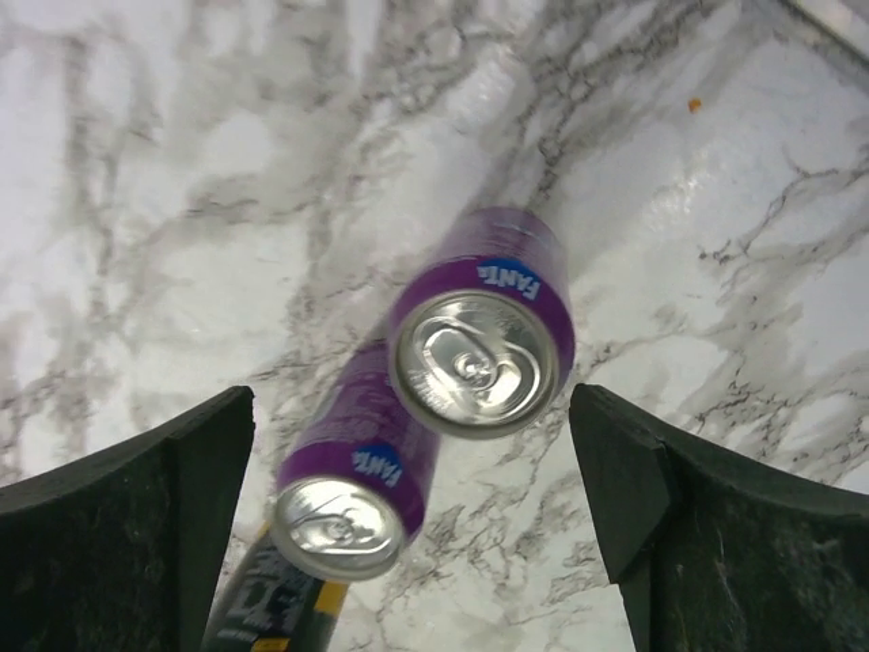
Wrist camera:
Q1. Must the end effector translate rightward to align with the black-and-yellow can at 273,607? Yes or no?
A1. No.

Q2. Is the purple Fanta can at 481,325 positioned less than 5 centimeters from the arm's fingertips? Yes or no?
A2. Yes.

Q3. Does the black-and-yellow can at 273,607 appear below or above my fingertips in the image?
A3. In the image, the black-and-yellow can at 273,607 is below the fingertips.

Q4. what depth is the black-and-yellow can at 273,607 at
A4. 23.4 centimeters, roughly.

